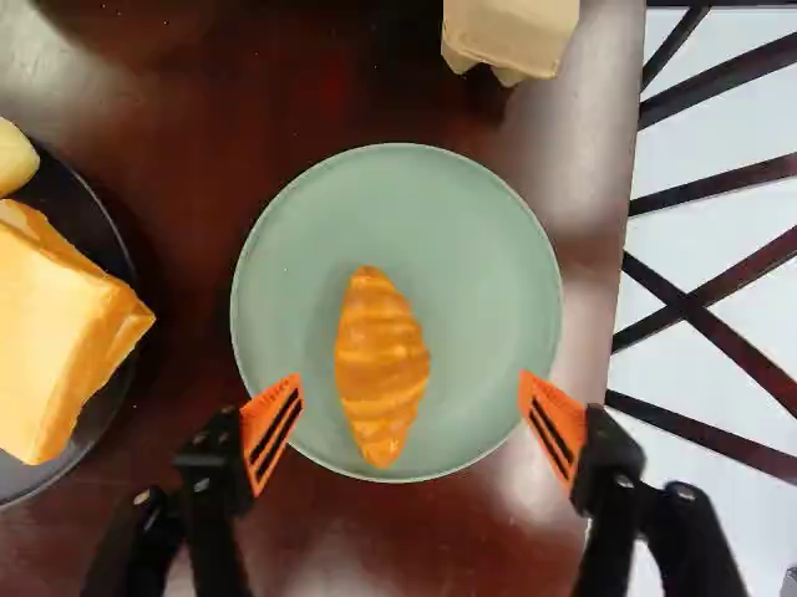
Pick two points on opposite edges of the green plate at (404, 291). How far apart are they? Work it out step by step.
True size ≈ 25.4 cm
Edge pixels: (307, 457), (480, 164)
Size in pixels = √((480 − 307)² + (457 − 164)²) = 340 px
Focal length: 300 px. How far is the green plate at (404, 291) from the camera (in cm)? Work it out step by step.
Depth = focal length × true size ÷ size in pixels = 300 × 25.4 ÷ 340 = 22.4 cm
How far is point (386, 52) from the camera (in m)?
0.23
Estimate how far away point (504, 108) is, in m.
0.25
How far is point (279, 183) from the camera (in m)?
0.22
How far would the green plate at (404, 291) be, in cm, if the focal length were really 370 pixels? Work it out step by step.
Depth = focal length × true size ÷ size in pixels = 370 × 25.4 ÷ 340 = 27.6 cm
